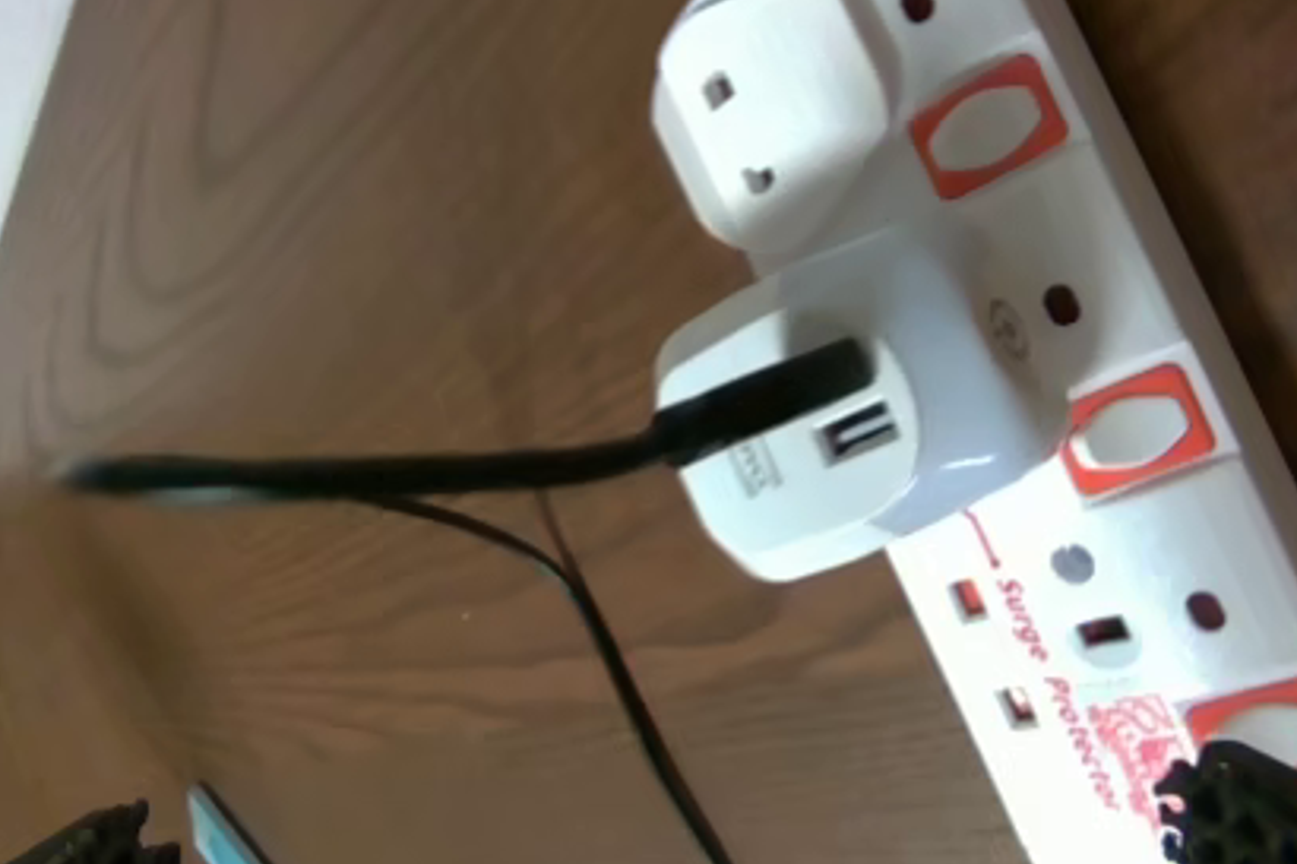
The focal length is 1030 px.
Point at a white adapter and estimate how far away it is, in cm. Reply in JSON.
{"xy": [843, 482], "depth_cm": 16.2}
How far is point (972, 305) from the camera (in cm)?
14.6
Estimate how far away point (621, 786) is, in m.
0.33
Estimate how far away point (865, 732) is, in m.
0.25
